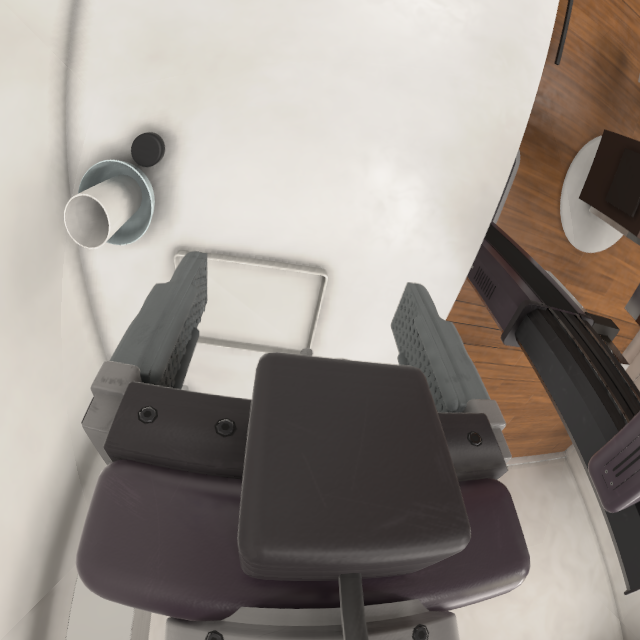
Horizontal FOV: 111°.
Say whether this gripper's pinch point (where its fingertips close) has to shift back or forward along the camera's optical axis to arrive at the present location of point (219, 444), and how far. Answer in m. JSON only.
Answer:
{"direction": "back", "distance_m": 0.095}

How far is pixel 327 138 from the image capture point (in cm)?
38.4

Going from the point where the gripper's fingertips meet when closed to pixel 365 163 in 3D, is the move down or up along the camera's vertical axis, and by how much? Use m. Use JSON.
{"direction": "up", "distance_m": 0.196}

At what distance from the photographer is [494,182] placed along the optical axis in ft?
1.36

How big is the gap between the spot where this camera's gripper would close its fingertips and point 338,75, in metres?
0.34

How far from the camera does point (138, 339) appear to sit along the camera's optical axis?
91 mm

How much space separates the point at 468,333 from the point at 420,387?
6.363 feet

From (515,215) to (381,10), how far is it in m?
1.38

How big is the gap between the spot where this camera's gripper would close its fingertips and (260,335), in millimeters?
442

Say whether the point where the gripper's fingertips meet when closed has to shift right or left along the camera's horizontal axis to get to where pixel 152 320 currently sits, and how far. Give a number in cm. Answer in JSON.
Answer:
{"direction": "left", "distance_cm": 4.8}

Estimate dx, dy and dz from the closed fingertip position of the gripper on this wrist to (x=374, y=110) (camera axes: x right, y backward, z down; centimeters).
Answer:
(7.7, -20.2, -25.4)

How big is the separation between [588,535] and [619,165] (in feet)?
12.56

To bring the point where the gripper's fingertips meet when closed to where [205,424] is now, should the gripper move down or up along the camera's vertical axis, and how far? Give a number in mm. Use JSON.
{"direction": "down", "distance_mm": 36}

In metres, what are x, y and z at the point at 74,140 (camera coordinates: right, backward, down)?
(-0.370, -0.347, -0.271)

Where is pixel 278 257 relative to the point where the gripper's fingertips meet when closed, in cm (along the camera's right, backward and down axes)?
(-5.6, -33.6, -8.1)

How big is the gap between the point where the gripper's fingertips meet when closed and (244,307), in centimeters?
40.7

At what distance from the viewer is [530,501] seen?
2553 millimetres

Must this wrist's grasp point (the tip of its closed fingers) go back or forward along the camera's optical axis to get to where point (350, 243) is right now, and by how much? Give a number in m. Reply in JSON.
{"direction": "forward", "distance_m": 0.323}

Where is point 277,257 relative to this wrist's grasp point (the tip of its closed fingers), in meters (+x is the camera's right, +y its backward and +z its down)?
(-0.058, -0.336, -0.081)

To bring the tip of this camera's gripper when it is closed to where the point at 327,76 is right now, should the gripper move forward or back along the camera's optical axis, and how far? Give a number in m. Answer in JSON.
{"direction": "forward", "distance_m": 0.174}
